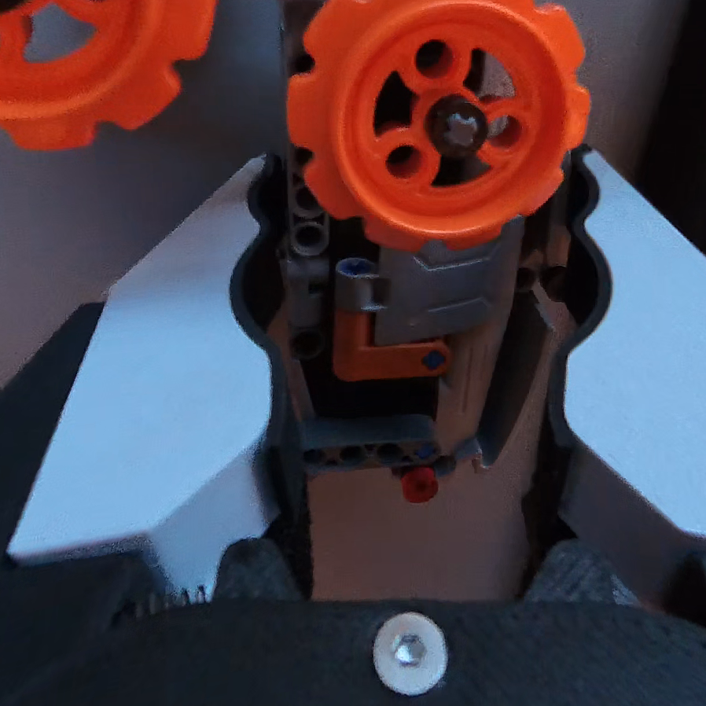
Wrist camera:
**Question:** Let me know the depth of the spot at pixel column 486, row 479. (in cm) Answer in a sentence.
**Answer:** It's about 24.7 cm away.

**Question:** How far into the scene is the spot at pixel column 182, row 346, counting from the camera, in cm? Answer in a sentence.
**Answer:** I'd say 8.9 cm.

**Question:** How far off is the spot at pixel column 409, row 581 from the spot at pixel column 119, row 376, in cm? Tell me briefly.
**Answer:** Best guess: 18.9 cm.

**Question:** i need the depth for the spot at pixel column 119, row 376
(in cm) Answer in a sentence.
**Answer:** Its depth is about 8.6 cm.

